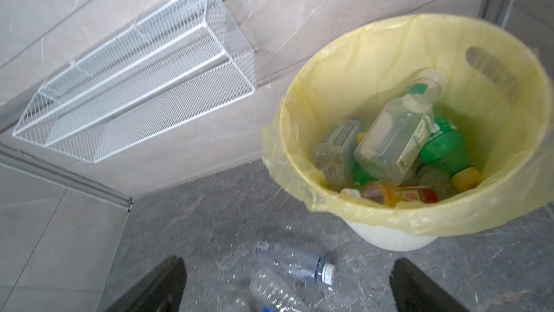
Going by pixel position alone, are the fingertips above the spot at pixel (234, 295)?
Yes.
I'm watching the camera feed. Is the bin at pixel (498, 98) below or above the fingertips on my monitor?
The bin at pixel (498, 98) appears above the fingertips in the image.
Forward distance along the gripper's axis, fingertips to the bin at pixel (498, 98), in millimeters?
The bin at pixel (498, 98): 181mm.
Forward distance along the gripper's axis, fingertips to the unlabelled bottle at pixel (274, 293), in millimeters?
The unlabelled bottle at pixel (274, 293): 187mm.
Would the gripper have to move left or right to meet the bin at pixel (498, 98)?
That's right.
